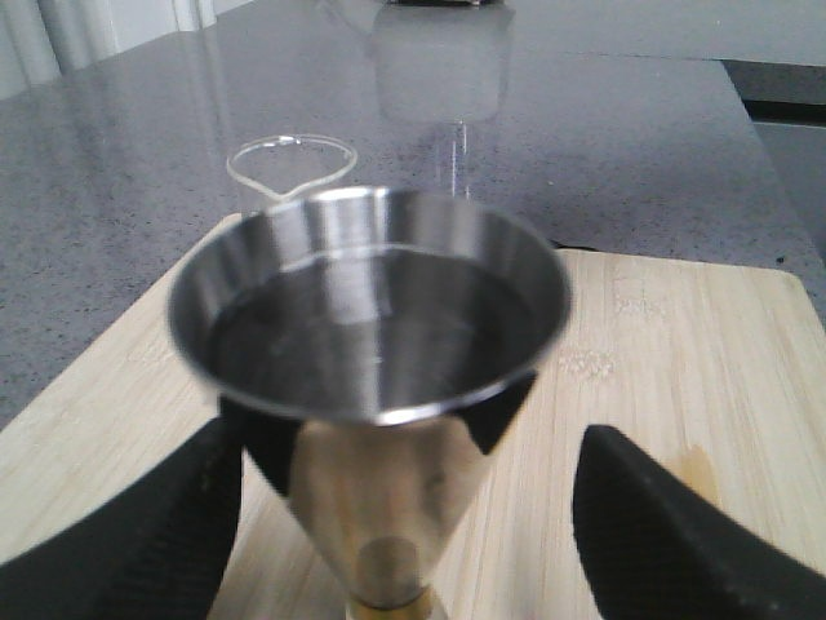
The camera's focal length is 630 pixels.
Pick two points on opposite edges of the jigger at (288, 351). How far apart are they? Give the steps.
Real size ≈ 4.3 cm
Opposite edges: (171, 297), (496, 446)
Size in the image = √((496 - 171)² + (446 - 297)²) = 358 px
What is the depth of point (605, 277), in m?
0.283
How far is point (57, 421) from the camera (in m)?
0.213
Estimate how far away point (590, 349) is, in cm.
24.2
